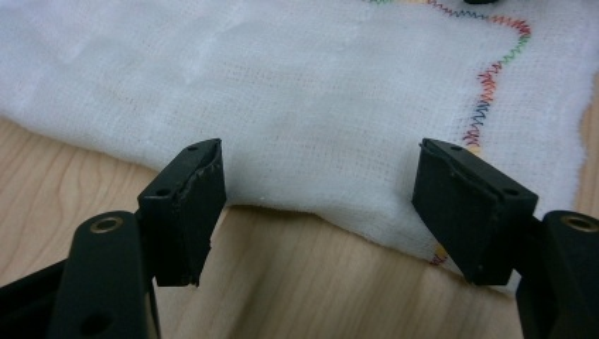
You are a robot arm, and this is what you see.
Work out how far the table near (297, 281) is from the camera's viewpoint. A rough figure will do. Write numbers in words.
Ten centimetres.

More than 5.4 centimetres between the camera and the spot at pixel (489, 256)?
Yes.

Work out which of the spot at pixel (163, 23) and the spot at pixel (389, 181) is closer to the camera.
The spot at pixel (389, 181).

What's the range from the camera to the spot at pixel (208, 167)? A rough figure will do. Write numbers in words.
Eight centimetres.

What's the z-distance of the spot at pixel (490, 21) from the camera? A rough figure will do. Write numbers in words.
Fourteen centimetres.

